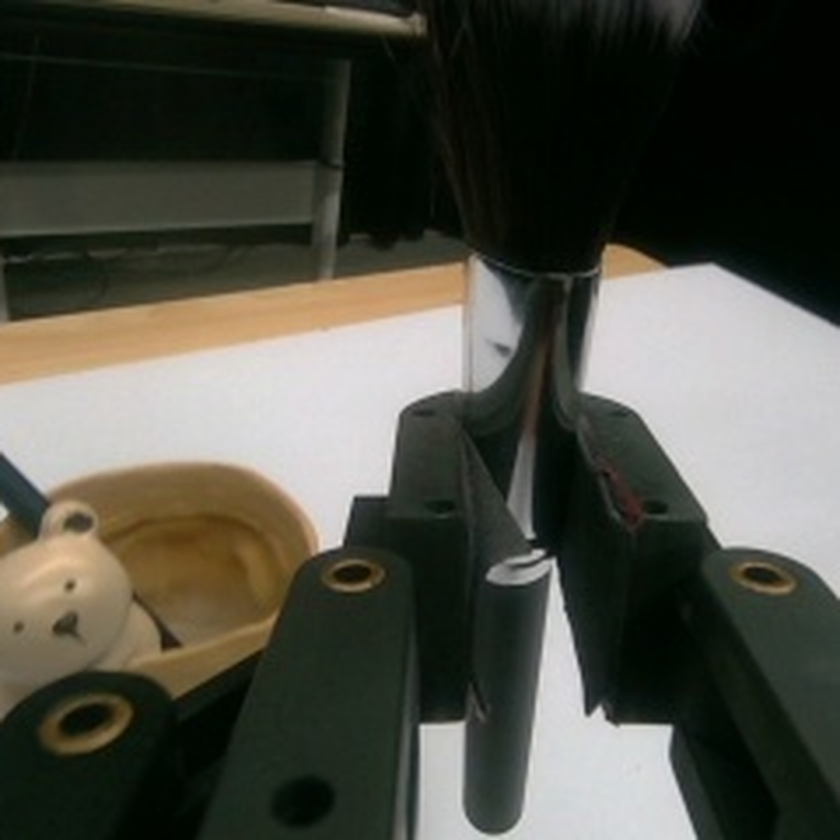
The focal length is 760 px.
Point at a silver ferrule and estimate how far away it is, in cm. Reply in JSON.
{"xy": [526, 309], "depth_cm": 8.3}
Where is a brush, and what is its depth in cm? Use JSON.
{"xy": [554, 71], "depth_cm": 6.7}
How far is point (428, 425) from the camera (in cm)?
9.6
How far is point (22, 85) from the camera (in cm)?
137.3
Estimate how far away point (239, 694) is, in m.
0.068
